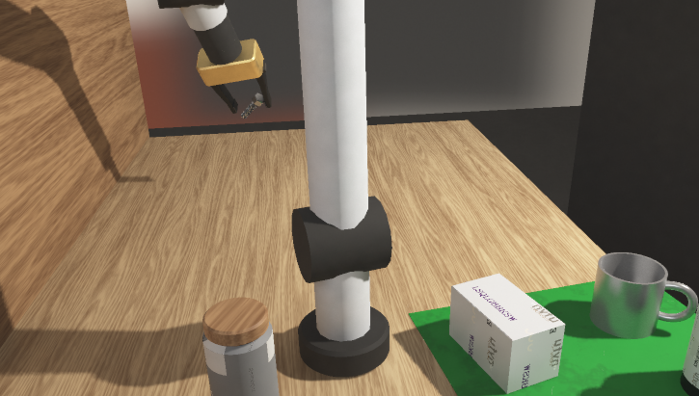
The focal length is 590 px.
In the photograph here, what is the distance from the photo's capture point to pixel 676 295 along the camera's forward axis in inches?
48.72

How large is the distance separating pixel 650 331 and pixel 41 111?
2.907ft

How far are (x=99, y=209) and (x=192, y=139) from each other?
1.398 ft

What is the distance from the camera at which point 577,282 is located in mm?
820

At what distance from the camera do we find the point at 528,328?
61.2cm

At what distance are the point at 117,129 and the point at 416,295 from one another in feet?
2.571

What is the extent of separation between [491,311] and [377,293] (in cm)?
20.6

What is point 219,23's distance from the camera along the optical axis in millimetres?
876

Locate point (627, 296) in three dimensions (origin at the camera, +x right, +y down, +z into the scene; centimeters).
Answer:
(32.1, 11.4, 68.1)

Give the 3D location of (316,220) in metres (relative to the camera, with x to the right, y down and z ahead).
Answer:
(-0.033, 0.023, 0.605)

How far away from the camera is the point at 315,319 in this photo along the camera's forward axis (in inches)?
27.52

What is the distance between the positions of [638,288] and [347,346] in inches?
13.32

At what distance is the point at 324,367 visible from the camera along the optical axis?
651 mm

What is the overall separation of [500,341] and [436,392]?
0.088 meters

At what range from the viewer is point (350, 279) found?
2.064ft

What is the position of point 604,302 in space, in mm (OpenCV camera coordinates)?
(305, 124, 704)

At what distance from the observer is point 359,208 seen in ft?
1.984

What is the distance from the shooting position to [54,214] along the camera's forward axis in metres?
0.910
